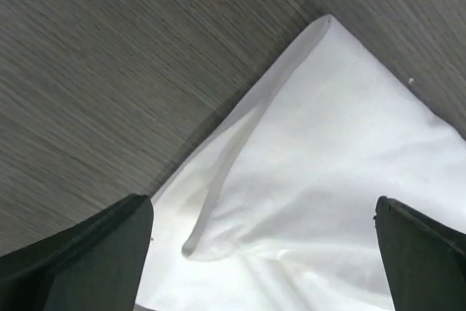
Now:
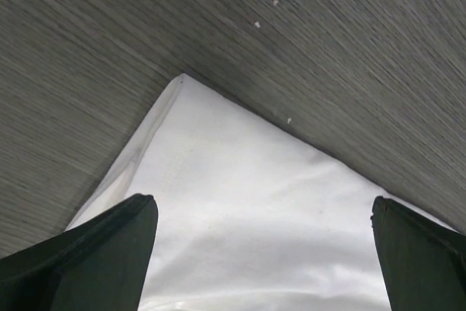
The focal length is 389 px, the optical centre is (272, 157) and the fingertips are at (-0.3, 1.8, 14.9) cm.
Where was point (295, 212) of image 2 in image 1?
[402, 176]
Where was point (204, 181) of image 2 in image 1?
[326, 129]
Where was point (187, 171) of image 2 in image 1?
[313, 116]
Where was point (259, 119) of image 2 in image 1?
[387, 74]
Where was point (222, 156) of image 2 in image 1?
[347, 107]
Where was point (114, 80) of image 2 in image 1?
[256, 15]
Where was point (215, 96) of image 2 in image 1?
[354, 43]
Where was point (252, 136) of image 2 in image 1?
[377, 91]
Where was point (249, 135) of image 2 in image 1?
[375, 89]
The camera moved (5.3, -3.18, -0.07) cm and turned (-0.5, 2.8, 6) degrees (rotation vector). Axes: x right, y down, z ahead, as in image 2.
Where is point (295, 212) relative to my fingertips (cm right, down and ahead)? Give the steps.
In image 1: (402, 176)
Lens distortion: small
Corrected for the turn = (402, 176) rotated by (0.5, -2.8, -6) degrees = (382, 160)
Parallax in x = 382 - 295 = 87 px
Pixels from centre = 382 - 272 = 110 px
Depth = (focal length * move right - pixels from centre * move ahead) / parallax = (389 * 5.3 - 110 * (-0.07)) / 87 = (2061.7 - (-7.7)) / 87 = 2069.4 / 87 = 23.8 cm
Right of the camera = (x - centre x) * depth / focal length = (295 - 272) * 23.8 / 389 = 1.4 cm
Down from the camera = (y - centre y) * depth / focal length = (212 - 157) * 23.8 / 389 = 3.4 cm
From the fingertips = (right, down, depth) - fingertips = (1.4, 3.4, 23.8) - (-0.3, 1.8, 14.9) = (1.7, 1.6, 8.9) cm
Between the fingers? no
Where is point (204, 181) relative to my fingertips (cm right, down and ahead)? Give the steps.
In image 1: (326, 129)
Lens distortion: small
Corrected for the turn = (326, 129) rotated by (0.5, -2.8, -6) degrees = (303, 121)
Parallax in x = 303 - 204 = 99 px
Pixels from centre = 303 - 272 = 31 px
Depth = (focal length * move right - pixels from centre * move ahead) / parallax = (389 * 5.3 - 31 * (-0.07)) / 99 = (2061.7 - (-2.17)) / 99 = 2063.87 / 99 = 20.8 cm
Right of the camera = (x - centre x) * depth / focal length = (204 - 272) * 20.8 / 389 = -3.6 cm
Down from the camera = (y - centre y) * depth / focal length = (181 - 157) * 20.8 / 389 = 1.3 cm
From the fingertips = (right, down, depth) - fingertips = (-3.6, 1.3, 20.8) - (-0.3, 1.8, 14.9) = (-3.3, -0.5, 5.9) cm
Between the fingers? no
